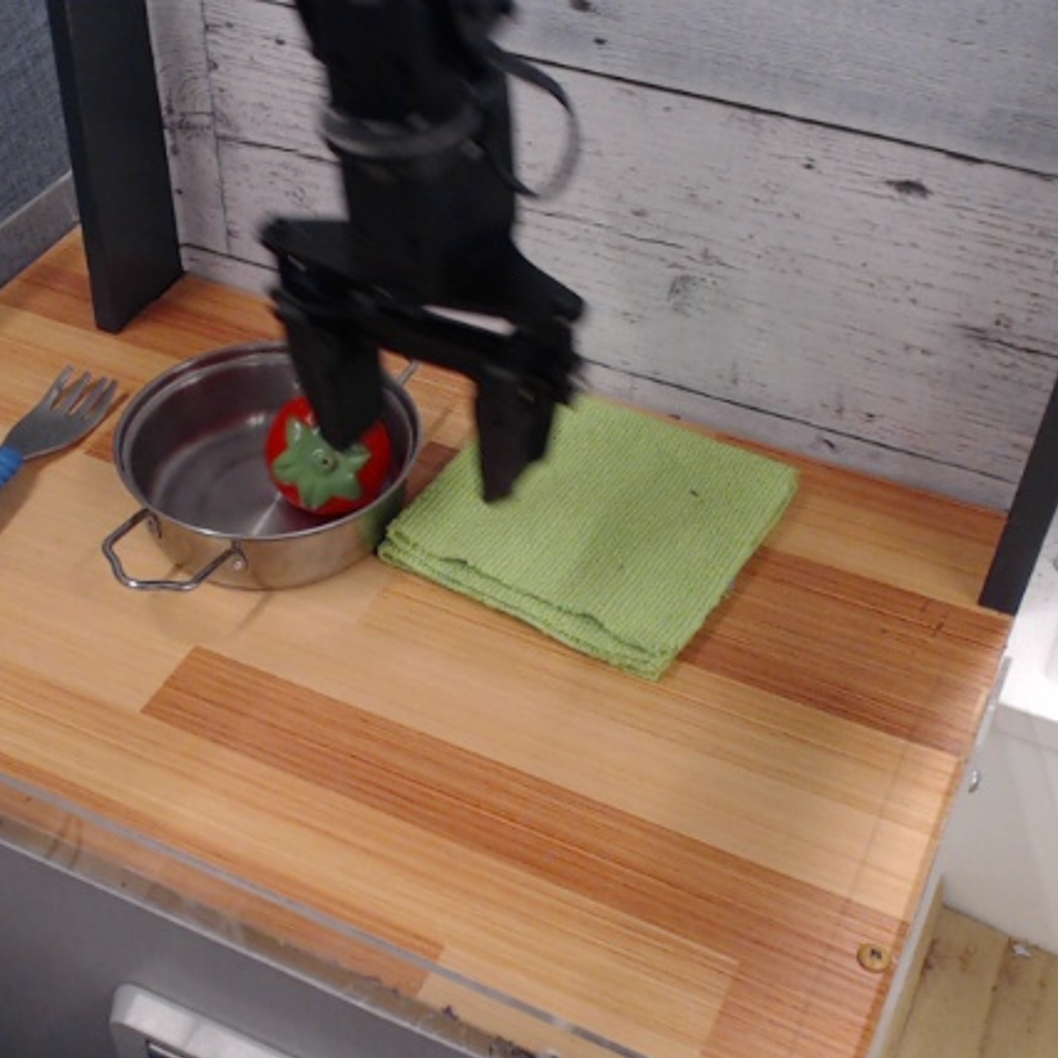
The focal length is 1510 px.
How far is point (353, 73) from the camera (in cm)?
36.8
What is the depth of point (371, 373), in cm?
46.4
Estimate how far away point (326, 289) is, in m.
0.44
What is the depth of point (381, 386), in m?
0.47
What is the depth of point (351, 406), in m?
0.46
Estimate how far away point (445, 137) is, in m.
0.37
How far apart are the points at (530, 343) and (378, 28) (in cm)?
8.9
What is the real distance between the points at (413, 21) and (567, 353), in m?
0.10
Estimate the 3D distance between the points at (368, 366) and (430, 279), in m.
0.07
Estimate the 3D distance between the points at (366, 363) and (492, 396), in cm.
6.6
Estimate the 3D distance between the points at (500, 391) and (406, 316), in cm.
4.3
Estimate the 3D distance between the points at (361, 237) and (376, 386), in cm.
7.3
